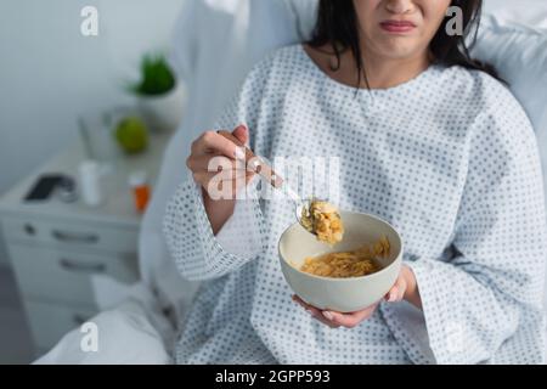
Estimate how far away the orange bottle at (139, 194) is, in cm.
121.9
